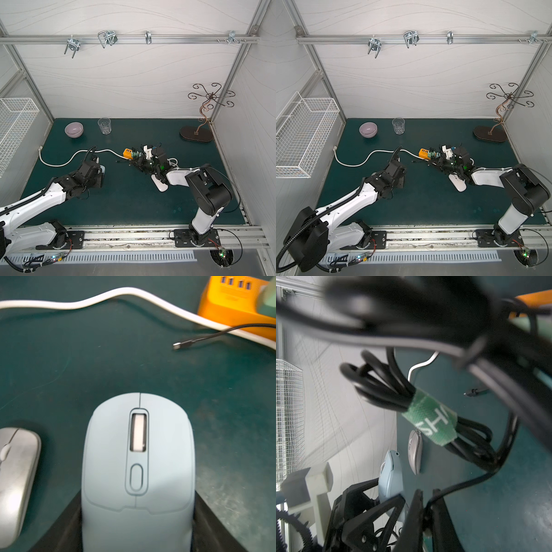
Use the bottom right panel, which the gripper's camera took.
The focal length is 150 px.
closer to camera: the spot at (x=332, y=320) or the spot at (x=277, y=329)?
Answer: the spot at (x=332, y=320)
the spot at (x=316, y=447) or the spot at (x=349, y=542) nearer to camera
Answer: the spot at (x=349, y=542)
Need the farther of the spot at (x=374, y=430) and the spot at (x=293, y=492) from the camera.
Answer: the spot at (x=374, y=430)
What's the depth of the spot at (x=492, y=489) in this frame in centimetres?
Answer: approximately 18.1 cm
